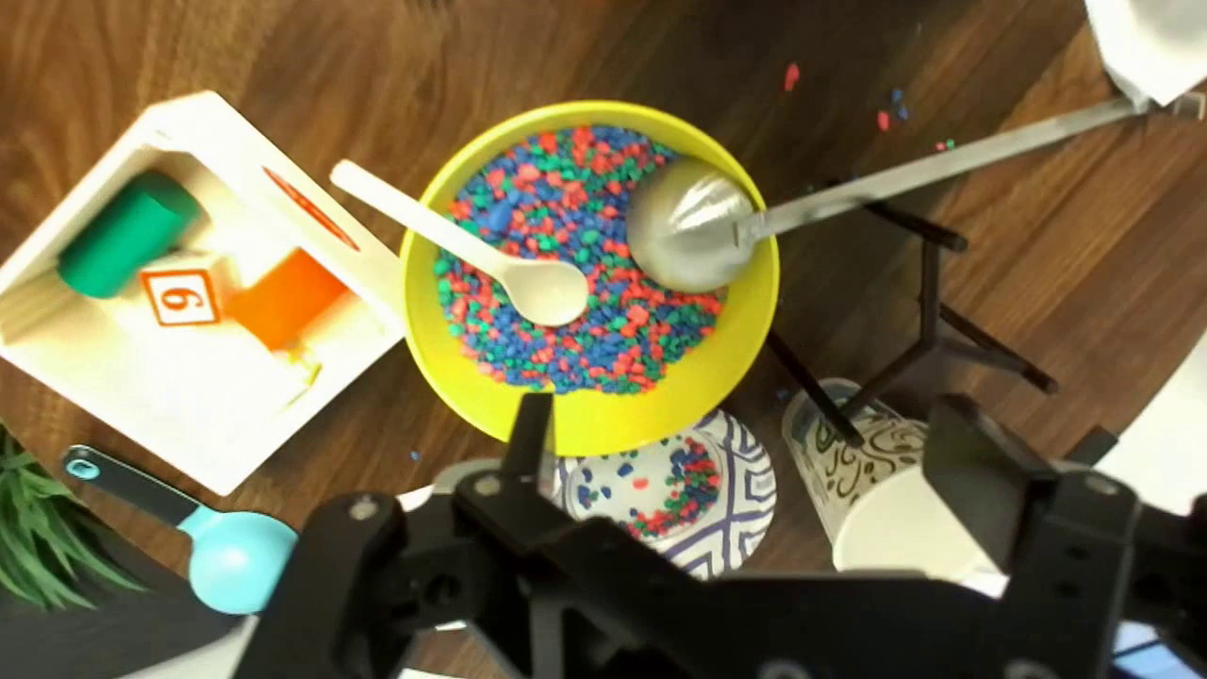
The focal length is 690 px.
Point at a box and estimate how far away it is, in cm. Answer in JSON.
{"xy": [186, 385], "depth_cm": 36.4}
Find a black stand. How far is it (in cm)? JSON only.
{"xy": [983, 350], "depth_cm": 33.3}
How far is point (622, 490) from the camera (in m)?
0.441
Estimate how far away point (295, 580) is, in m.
0.091
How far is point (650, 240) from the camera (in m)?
0.320
